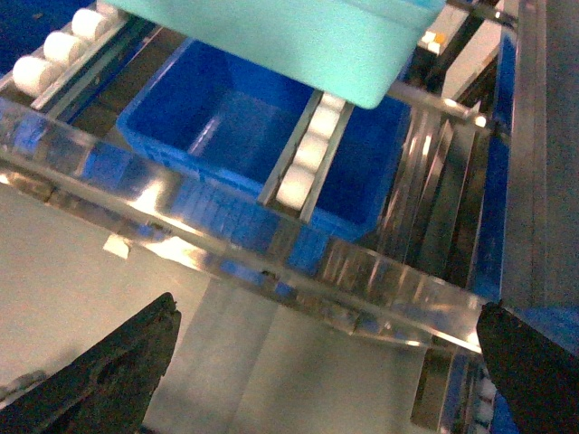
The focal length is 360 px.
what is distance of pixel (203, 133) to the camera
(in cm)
Maybe 80.6 cm.
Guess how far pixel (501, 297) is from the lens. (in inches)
Roughly 10.3 in.
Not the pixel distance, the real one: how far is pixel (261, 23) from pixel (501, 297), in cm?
I'd say 25.9 cm.
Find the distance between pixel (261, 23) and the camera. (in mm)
It's roughly 249 mm from the lens.
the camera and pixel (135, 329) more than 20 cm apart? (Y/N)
N
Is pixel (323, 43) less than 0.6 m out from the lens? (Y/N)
Y
